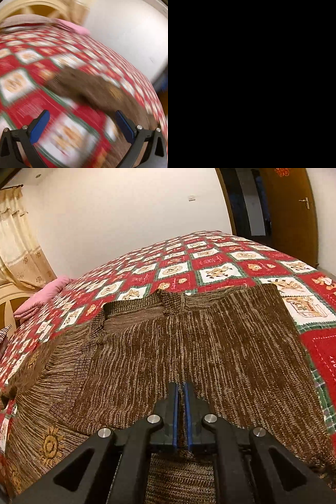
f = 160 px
Looking through the camera, the brown knitted sweater at column 182, row 343 is about 14.5 centimeters away.
The range from the camera to the pink folded cloth at column 45, row 294 is 94.4 centimeters.
The depth of point column 133, row 422 is 10.4 centimeters.
